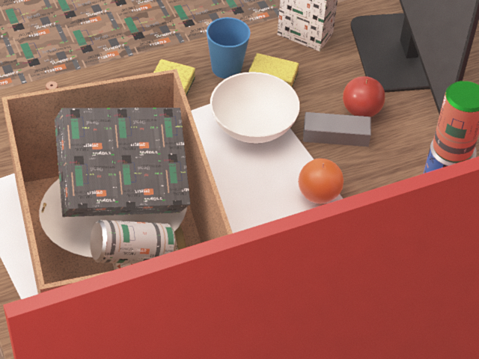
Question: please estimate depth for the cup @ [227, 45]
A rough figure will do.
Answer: 2.3 m

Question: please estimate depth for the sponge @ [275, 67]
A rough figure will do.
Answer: 2.3 m

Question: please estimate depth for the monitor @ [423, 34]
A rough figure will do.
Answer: 2.2 m

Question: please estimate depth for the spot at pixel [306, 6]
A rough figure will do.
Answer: 2.3 m

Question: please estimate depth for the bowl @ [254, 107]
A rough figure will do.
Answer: 2.2 m

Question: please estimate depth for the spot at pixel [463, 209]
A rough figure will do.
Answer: 1.6 m

